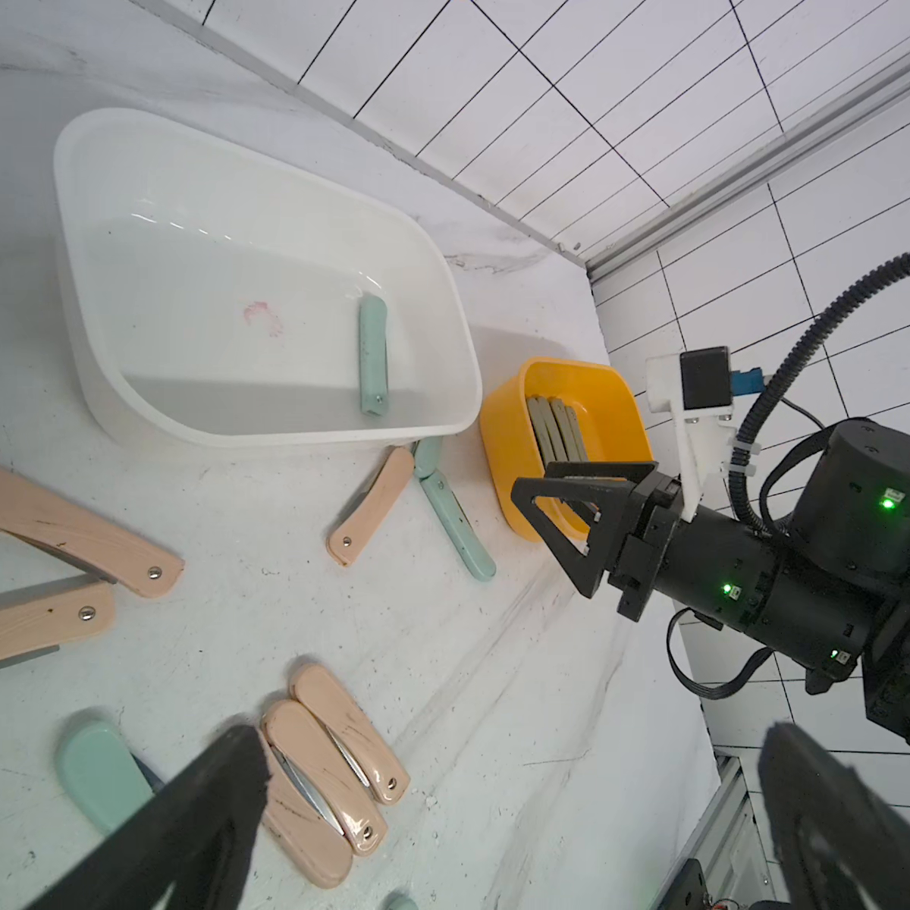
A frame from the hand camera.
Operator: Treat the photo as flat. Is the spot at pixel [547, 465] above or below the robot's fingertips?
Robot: above
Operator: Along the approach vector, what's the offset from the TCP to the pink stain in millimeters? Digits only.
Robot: 275
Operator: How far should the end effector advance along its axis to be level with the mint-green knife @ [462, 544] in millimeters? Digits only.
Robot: 280
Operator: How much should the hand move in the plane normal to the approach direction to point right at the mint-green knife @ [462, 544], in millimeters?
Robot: left 30, down 160
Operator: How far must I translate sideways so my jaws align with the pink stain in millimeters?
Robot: left 160
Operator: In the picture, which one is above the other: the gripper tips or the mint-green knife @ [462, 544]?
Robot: the mint-green knife @ [462, 544]
